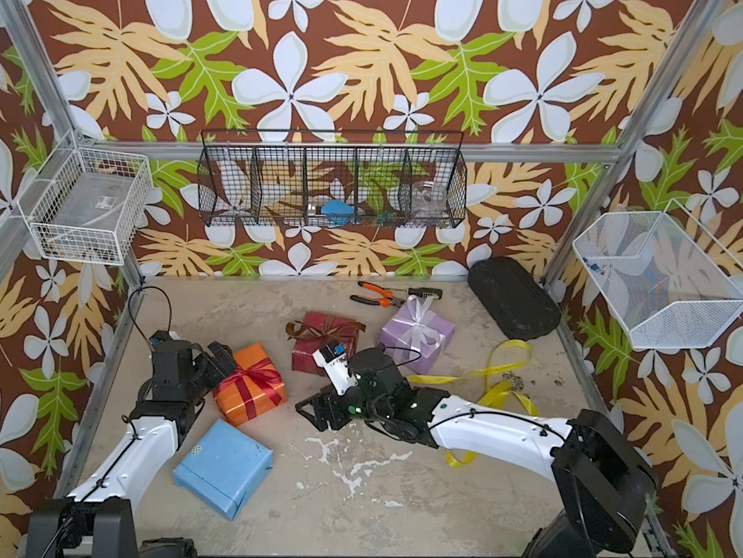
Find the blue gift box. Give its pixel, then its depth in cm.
(223, 468), 82.3 cm
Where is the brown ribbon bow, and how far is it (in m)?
(295, 328), 1.021 m
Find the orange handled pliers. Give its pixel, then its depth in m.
(388, 299), 1.159 m
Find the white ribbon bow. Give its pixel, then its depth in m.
(418, 312), 1.032 m
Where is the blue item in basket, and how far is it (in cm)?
(336, 211), 96.1 cm
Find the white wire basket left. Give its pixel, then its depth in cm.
(86, 203), 87.0 cm
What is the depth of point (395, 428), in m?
0.653
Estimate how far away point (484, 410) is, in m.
0.574
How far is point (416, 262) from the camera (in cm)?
123.4
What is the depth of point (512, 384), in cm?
102.1
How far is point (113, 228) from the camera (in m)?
0.771
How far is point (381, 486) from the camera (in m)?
0.873
